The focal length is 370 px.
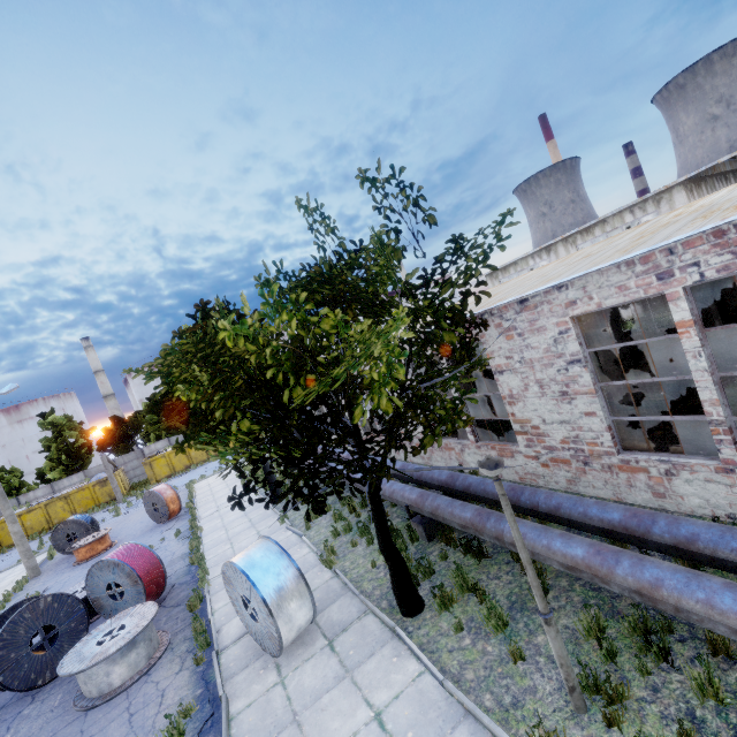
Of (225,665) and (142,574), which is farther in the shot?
(142,574)

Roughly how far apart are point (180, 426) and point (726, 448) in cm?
931

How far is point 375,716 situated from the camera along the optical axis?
5465mm

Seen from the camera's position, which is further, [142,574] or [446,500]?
[142,574]

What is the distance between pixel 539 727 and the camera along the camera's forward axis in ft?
13.7

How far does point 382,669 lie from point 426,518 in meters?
3.73

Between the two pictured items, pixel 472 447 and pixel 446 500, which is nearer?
pixel 446 500

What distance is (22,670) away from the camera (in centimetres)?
909

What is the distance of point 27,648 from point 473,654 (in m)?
11.1

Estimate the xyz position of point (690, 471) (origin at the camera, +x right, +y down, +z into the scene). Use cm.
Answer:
(595, 191, 681)

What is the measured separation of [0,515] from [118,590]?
1593 inches

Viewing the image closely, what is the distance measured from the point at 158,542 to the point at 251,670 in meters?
13.1

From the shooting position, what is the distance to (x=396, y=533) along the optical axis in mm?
9867

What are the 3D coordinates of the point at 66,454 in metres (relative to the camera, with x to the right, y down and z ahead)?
(-32.94, 9.35, 40.16)

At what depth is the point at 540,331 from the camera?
8.42 m

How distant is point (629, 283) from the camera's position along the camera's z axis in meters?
6.61

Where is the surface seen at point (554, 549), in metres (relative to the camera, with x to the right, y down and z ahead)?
(2.90, 2.83, 5.75)

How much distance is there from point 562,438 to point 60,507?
42634mm

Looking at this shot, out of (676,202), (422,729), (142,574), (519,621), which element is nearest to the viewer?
(422,729)

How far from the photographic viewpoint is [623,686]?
4469 mm

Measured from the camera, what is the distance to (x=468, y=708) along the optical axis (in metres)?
5.03

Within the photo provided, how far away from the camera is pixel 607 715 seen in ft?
14.5

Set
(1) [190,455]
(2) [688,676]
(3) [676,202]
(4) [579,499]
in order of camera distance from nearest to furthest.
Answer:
(2) [688,676], (4) [579,499], (3) [676,202], (1) [190,455]
